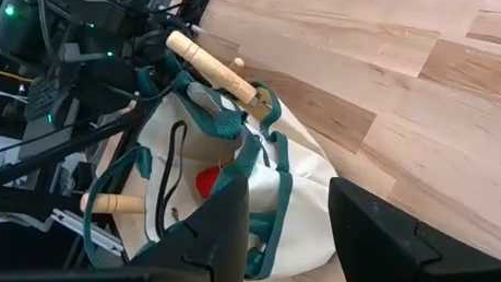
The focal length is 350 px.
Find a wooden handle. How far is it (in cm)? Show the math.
Location: (222, 75)
Edges: (169, 37), (252, 100)
Apparent size = √((252 − 169)² + (100 − 37)²) = 104 px
True size ≈ 9.5 cm
Depth = focal length × true size / apparent size = 350 × 9.5 / 104 = 32.0 cm
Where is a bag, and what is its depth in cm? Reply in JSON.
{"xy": [250, 150], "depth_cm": 24.7}
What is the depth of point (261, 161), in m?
0.255
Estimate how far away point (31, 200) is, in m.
0.639
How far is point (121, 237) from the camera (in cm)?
67.2
